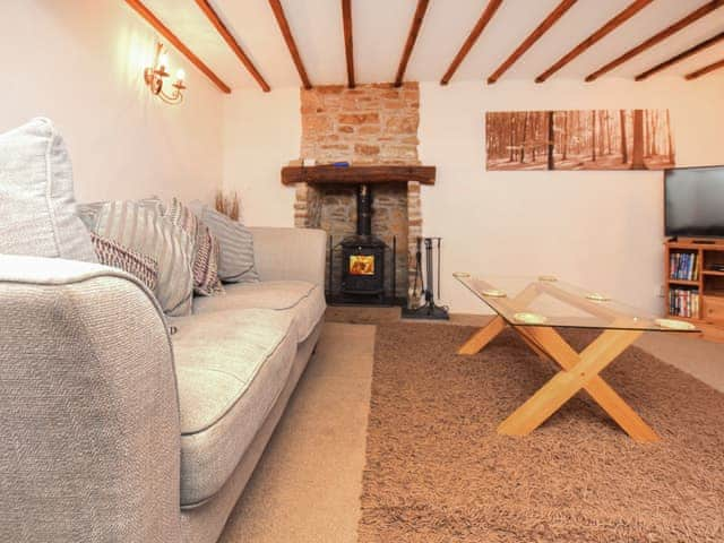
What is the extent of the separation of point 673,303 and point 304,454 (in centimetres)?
351

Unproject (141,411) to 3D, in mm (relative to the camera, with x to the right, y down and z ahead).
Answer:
(-285, 181, 491)

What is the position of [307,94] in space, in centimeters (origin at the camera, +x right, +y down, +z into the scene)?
(-58, -186, 398)

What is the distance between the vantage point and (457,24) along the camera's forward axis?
277 cm

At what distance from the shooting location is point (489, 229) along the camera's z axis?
12.7 ft

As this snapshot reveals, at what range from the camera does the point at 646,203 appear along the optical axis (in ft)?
12.2

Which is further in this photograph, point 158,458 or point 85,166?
point 85,166

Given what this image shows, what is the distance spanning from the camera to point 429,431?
1.47 metres

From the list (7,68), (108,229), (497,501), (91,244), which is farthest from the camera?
(7,68)

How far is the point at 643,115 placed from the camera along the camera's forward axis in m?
3.68

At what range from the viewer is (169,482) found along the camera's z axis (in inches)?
22.2

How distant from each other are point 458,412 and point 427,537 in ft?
2.36

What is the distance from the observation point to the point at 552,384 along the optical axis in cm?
147

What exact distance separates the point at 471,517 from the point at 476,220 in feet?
10.6

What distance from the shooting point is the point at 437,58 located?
10.9ft

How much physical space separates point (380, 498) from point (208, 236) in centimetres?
148

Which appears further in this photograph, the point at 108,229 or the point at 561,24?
the point at 561,24

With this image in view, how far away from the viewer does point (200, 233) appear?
191 cm

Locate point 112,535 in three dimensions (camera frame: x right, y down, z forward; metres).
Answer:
(-0.31, 0.33, 0.47)

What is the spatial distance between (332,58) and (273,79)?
746 millimetres

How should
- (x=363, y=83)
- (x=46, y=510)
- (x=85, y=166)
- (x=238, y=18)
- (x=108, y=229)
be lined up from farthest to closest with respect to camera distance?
(x=363, y=83), (x=238, y=18), (x=85, y=166), (x=108, y=229), (x=46, y=510)

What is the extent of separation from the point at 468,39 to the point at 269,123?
83.8 inches

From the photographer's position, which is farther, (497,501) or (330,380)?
(330,380)
